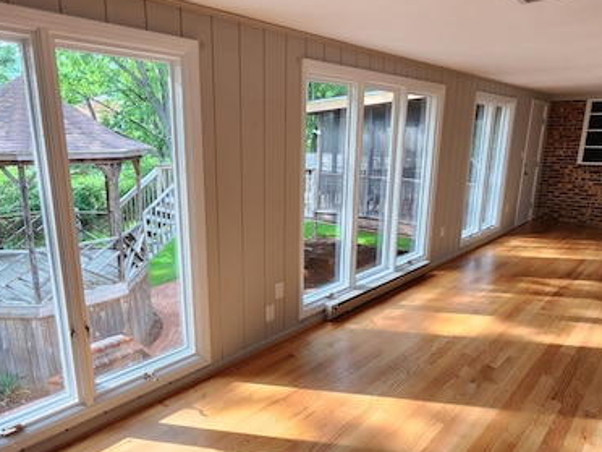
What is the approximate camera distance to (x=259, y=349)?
2985mm

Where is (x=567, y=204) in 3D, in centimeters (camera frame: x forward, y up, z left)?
(812, 34, -471)

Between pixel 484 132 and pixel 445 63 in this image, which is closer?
pixel 445 63

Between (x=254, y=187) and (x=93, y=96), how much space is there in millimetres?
1067

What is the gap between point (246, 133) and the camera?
8.77 ft

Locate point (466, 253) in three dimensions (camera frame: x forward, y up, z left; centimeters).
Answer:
(574, -38, -211)

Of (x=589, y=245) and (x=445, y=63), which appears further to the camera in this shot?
(x=589, y=245)

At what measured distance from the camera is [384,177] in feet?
13.9

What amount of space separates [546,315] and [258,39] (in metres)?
3.18

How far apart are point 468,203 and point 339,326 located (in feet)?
11.0

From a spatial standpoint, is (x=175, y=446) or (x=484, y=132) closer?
(x=175, y=446)

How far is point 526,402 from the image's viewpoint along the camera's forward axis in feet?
8.13

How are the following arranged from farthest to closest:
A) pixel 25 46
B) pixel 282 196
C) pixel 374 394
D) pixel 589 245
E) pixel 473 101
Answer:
pixel 589 245 → pixel 473 101 → pixel 282 196 → pixel 374 394 → pixel 25 46

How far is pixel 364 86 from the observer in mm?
3634

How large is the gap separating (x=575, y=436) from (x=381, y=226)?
2.51 metres

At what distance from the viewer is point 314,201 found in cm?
380

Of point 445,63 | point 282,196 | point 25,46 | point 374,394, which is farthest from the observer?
point 445,63

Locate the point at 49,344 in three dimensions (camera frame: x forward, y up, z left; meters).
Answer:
(2.05, -0.59, 1.25)

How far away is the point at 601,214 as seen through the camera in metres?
7.87

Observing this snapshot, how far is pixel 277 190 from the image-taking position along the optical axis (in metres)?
2.96

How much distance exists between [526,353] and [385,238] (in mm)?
1733

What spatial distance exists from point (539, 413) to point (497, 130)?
16.0 feet

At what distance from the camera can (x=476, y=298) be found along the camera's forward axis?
13.5 ft
